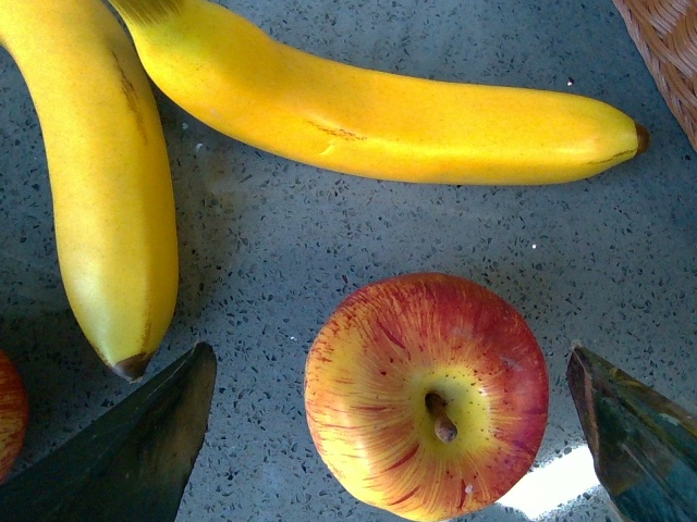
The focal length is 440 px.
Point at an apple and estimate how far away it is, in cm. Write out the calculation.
Location: (427, 381)
Opposite edges: (305, 396), (548, 396)
Size in the image = 548 - 305 = 243 px
Actual size ≈ 6.7 cm
Distance = focal length × actual size / size in the image = 440 × 6.7 / 243 = 12.1 cm
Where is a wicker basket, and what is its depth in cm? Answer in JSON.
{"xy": [661, 26], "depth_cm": 20.4}
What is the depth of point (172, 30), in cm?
11.6
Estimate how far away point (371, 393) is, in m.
0.110
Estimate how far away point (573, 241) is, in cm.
19.9
